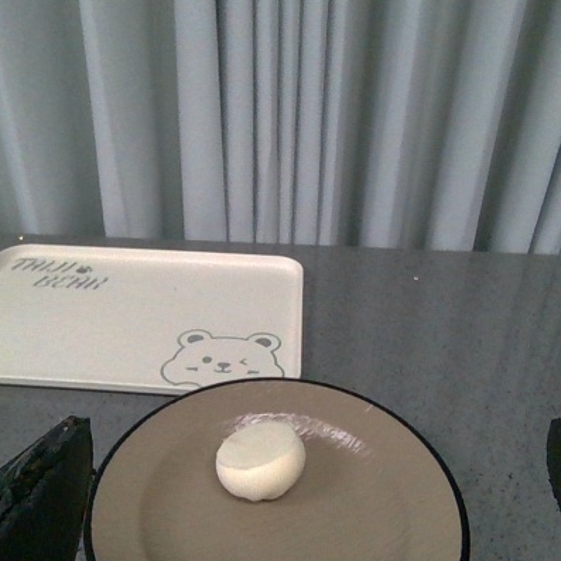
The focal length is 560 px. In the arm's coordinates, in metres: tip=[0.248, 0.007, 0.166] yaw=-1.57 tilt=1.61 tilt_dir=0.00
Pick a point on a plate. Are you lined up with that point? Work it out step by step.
Plate: pixel (356, 556)
Where the gripper would land if it went straight down: below the picture
Gap right in the picture ≈ 0.045 m
Gap up in the picture ≈ 0.150 m
Picture right, in the arm's axes = (cos(yaw), sin(yaw)) = (cos(-1.57), sin(-1.57)) = (0.001, -1.000)
Picture up, in the arm's axes = (-sin(yaw), cos(yaw)) = (1.000, 0.001)
Move = gap right × picture right + gap up × picture up = 0.045 × (0.001, -1.000) + 0.150 × (1.000, 0.001) = (0.150, -0.045) m
Target = tip + move = (0.248, 0.007) + (0.150, -0.045) = (0.398, -0.038) m
Distance to move = √(0.150² + (-0.045)²) = 0.157 m
Lined up (within 0.02 m)? 0.157 ≥ 0.02, so no
